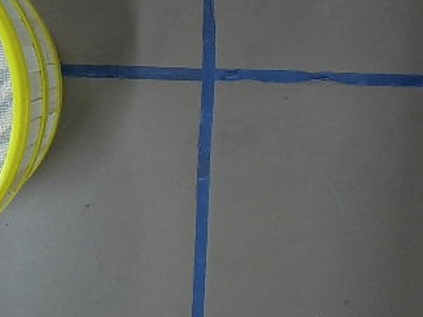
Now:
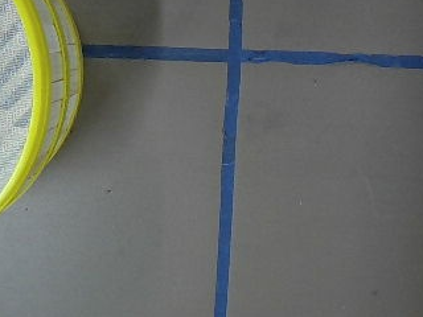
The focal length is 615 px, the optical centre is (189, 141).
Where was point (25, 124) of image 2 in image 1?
[5, 141]
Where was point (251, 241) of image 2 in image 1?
[226, 253]
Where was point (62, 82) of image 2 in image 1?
[41, 101]
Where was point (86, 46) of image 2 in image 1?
[65, 66]
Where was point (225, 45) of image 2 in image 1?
[199, 64]
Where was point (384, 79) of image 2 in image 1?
[351, 96]
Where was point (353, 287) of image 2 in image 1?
[325, 297]
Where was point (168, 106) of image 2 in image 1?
[145, 123]
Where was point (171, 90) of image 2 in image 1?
[147, 108]
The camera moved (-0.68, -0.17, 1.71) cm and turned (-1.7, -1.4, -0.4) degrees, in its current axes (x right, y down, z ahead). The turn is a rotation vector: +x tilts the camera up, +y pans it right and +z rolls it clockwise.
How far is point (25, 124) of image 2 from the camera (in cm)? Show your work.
Match in image 1: (5, 141)
Lens distortion: small
With the camera's turn undone = (5, 141) rotated by (1.7, 1.4, 0.4) degrees = (21, 122)
Parallax in x = 21 - 25 = -4 px, too small to triangulate
Estimated depth ~ 38.5 cm
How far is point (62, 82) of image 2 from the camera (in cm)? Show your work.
Match in image 1: (41, 101)
Lens distortion: small
With the camera's turn undone = (41, 101) rotated by (1.7, 1.4, 0.4) degrees = (57, 82)
Parallax in x = 57 - 62 = -5 px, too small to triangulate
Estimated depth ~ 39.2 cm
